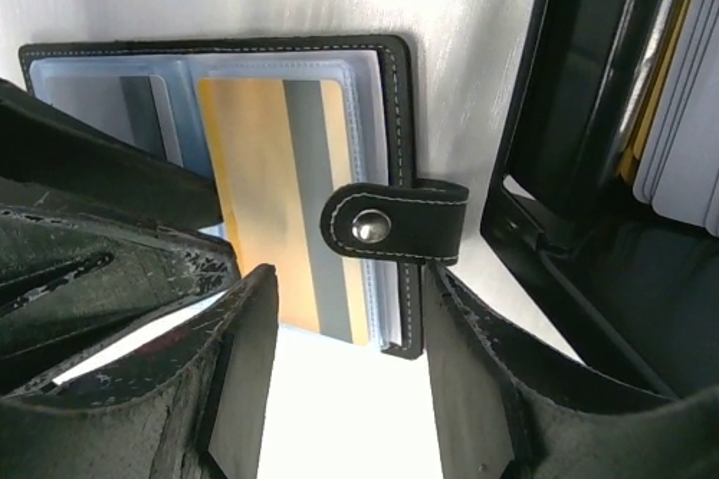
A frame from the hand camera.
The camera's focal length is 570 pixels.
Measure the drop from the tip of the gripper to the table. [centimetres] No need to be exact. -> Roughly 3 cm.
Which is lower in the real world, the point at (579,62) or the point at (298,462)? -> The point at (298,462).
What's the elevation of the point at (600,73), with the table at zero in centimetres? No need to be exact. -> Roughly 4 cm.
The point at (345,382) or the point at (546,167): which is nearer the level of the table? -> The point at (345,382).
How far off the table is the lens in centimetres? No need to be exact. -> Roughly 15 cm.
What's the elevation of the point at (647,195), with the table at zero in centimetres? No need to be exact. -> Roughly 2 cm.
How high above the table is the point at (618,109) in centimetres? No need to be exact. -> Roughly 4 cm.
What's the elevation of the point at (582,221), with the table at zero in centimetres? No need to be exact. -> Roughly 4 cm.
